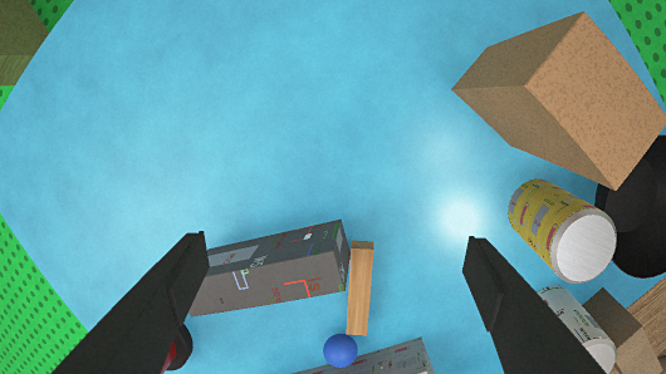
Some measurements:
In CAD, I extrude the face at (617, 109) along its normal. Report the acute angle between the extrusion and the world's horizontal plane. 90 deg
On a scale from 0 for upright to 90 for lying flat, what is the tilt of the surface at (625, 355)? 90 deg
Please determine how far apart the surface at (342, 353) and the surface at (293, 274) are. 13.7 cm
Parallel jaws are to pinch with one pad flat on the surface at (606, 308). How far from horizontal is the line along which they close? 0 deg
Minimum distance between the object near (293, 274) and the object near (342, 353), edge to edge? 8.9 cm
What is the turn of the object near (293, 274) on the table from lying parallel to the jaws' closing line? 16 deg
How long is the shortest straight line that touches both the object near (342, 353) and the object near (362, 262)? 0.6 cm
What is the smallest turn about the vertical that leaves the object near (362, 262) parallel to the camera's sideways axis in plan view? 88 deg
